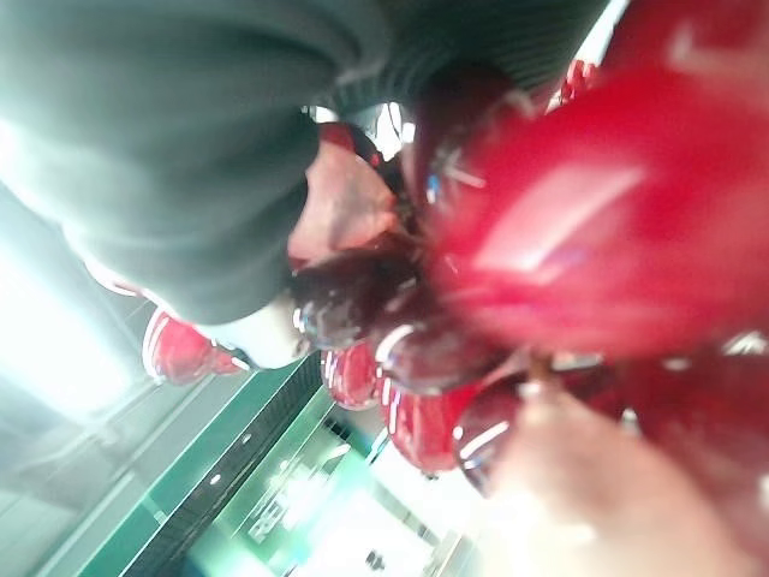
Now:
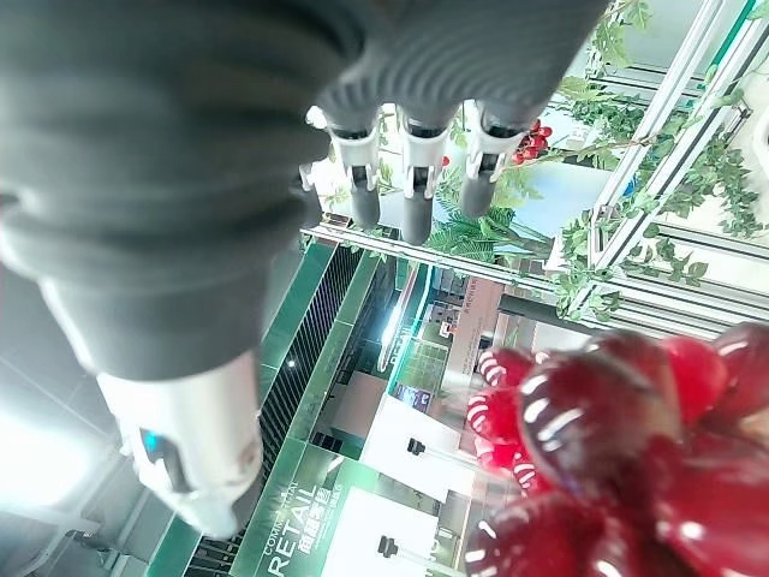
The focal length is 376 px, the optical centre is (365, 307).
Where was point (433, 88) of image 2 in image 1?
moved
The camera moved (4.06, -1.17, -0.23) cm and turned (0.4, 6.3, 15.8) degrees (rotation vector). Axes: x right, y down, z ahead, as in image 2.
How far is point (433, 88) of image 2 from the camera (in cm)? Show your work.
Same point in image 1: it moved, so can't triangulate
Depth by eye ~ 7.5 cm
